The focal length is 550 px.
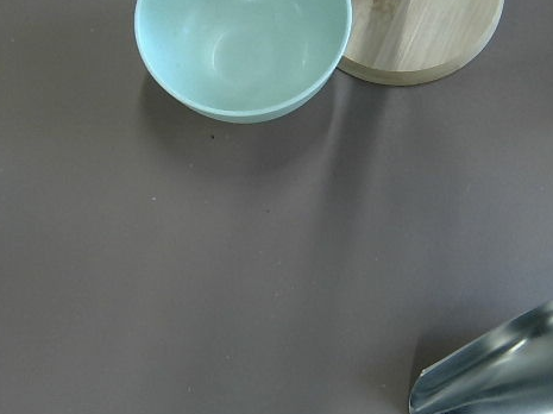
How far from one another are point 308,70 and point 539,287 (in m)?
0.20

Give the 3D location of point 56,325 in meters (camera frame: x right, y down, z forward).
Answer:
(-0.143, 0.077, 0.362)

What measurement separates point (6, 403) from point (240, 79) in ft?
0.85

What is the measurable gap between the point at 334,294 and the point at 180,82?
170mm

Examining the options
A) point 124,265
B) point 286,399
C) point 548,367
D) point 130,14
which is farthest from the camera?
point 130,14

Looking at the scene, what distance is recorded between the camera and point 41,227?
14.86 inches

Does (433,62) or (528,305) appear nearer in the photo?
(528,305)

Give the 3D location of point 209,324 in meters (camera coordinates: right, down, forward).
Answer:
(-0.043, 0.075, 0.355)

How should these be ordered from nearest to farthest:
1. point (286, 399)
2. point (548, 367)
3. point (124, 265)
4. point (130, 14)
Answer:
point (548, 367), point (286, 399), point (124, 265), point (130, 14)

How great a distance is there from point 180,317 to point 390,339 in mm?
135

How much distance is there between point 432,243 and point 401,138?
7.5 cm

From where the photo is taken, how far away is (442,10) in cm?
38.4

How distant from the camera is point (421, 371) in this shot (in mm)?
340

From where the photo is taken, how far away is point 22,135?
0.39m

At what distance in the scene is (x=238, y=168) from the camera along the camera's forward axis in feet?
1.24

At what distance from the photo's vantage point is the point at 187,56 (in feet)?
1.23

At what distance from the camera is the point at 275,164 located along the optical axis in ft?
1.24

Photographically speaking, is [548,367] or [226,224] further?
[226,224]

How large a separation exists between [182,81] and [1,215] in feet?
0.51

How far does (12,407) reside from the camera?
0.35m

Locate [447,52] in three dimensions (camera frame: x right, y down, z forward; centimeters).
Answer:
(11.8, -10.7, 37.6)

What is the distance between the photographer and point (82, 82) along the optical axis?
1.312 ft

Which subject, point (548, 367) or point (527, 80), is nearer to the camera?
point (548, 367)
